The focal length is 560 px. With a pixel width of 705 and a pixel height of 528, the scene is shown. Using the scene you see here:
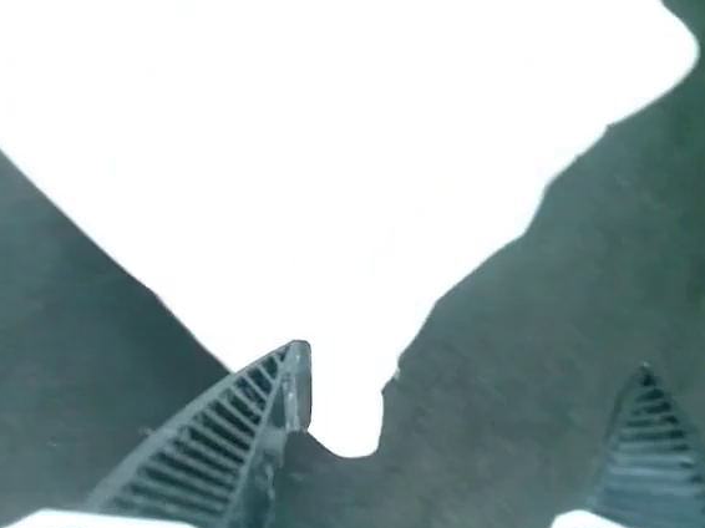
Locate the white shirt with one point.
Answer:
(312, 141)

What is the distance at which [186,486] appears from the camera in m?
0.086

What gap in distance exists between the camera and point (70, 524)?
7.5 cm

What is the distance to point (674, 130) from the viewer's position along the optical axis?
7.26 inches

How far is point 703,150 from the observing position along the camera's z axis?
0.183 m

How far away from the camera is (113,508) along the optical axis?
0.080 meters

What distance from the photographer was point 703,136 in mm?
183

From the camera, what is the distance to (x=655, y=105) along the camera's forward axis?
0.606 feet

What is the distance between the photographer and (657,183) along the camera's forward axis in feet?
0.601
